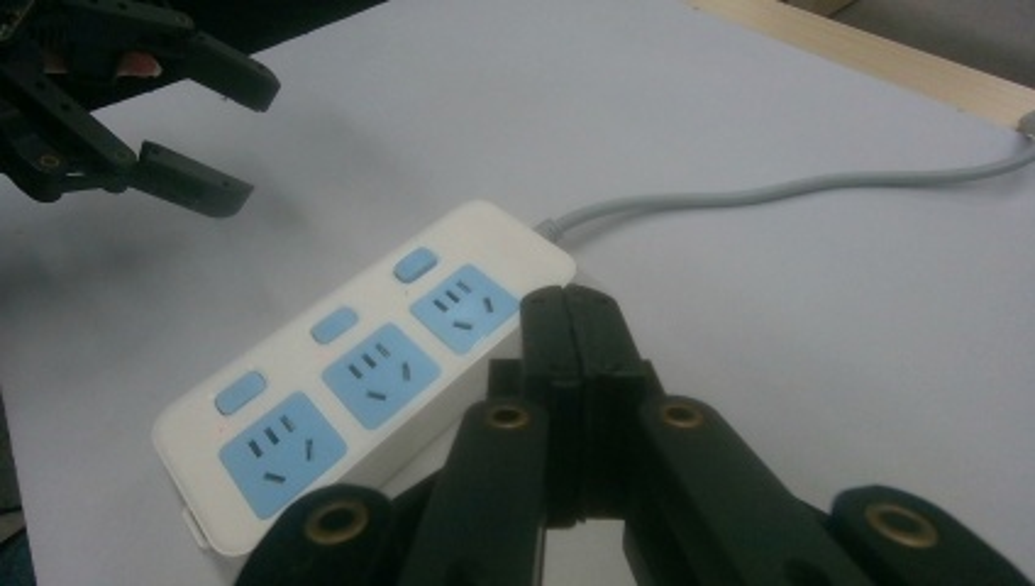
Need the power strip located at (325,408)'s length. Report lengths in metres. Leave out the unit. 0.17
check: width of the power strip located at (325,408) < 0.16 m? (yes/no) Yes
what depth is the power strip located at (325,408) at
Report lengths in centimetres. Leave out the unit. 19
